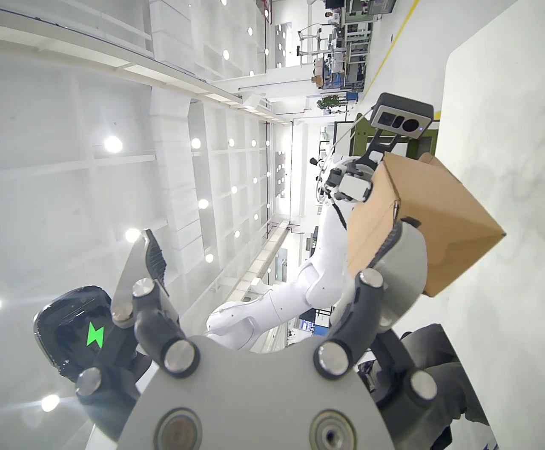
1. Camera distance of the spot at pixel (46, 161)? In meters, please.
2.915m
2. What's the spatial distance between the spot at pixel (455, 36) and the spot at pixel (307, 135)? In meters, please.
5.199m
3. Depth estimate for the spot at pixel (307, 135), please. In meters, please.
6.172m
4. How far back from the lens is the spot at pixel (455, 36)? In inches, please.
44.2in
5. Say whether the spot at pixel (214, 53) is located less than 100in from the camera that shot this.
Nope
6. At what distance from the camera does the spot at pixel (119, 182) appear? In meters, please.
3.857m
